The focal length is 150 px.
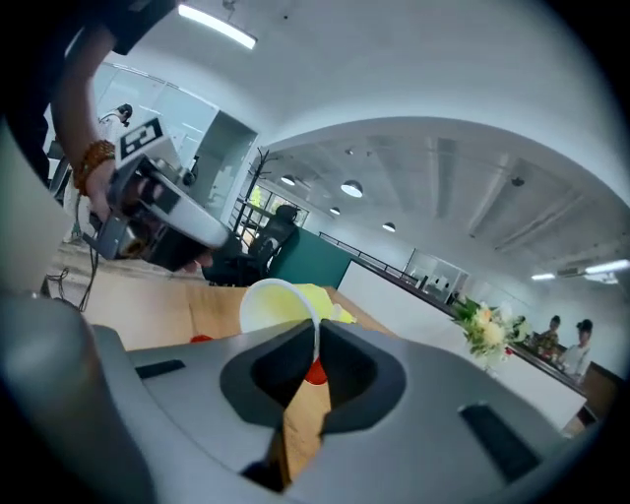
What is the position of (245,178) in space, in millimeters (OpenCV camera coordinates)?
(-1407, -1411, 2618)

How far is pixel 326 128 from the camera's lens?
54.86 inches

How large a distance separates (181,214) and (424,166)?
161.67 inches

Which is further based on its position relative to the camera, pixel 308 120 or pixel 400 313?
pixel 308 120

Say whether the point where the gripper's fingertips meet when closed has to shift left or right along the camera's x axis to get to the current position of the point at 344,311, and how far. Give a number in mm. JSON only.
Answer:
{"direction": "right", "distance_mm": 107}

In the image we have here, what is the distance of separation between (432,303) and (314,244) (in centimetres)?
83.4

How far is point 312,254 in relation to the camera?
1.109m

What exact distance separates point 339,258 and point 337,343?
883 millimetres

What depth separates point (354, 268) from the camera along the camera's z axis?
0.828 m

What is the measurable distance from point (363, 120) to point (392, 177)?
3418 mm

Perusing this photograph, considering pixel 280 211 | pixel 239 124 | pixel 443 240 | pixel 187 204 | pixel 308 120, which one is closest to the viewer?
pixel 187 204

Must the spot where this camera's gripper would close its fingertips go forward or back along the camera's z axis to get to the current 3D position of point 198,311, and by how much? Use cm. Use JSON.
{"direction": "forward", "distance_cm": 18.5}

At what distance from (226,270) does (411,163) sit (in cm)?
405.7

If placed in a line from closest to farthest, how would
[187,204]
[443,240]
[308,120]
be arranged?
[187,204] → [308,120] → [443,240]

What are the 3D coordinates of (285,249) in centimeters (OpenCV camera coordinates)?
(-27.5, -0.4, 131.0)

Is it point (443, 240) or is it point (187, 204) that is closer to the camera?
point (187, 204)

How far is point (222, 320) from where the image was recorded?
0.312 meters

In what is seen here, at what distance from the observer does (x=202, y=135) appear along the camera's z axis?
178.8 centimetres

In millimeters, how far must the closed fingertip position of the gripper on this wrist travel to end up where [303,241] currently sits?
1104

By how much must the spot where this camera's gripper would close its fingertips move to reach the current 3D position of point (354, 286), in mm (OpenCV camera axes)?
(221, 155, 703)

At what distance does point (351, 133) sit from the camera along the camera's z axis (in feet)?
4.263

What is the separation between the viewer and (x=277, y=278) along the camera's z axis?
4.253ft

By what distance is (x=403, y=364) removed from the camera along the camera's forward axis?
5.2cm

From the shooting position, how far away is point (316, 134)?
1578 mm

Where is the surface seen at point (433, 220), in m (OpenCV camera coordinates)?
(4.202, -1.081, 4.511)

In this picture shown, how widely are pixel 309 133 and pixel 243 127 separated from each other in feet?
5.548

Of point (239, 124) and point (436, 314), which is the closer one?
point (436, 314)
